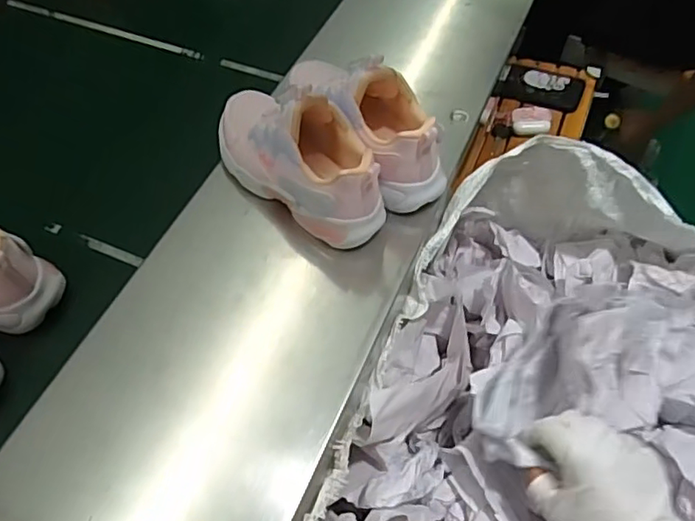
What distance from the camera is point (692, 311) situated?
1.801 feet

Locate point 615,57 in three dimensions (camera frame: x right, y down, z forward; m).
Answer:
(0.511, -0.388, 1.138)

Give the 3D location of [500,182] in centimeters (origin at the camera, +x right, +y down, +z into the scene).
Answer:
(17.4, -8.9, 66.9)

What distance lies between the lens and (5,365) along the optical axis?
0.506 m

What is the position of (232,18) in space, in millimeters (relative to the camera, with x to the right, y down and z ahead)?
(-179, -375, 900)

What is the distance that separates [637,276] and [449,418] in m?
0.229

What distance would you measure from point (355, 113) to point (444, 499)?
367mm

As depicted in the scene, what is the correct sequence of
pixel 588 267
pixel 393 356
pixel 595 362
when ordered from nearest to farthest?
pixel 595 362, pixel 393 356, pixel 588 267

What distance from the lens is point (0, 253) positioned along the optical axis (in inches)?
18.70

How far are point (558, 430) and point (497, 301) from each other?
215mm

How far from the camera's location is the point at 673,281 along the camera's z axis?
0.566 meters

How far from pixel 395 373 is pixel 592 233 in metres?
0.312

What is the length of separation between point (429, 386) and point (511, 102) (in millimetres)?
625

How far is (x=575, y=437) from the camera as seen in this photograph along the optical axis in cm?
43.3

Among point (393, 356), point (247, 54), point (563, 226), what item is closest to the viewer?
point (393, 356)

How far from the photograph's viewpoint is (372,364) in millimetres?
537

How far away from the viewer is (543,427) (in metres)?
0.449

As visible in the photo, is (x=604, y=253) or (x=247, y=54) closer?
(x=604, y=253)

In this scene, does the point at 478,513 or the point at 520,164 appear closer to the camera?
the point at 478,513

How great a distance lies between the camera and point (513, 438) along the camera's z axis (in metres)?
0.473

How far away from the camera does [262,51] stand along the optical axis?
2.919 ft

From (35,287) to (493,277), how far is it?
1.439ft

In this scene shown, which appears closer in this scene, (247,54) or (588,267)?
(588,267)
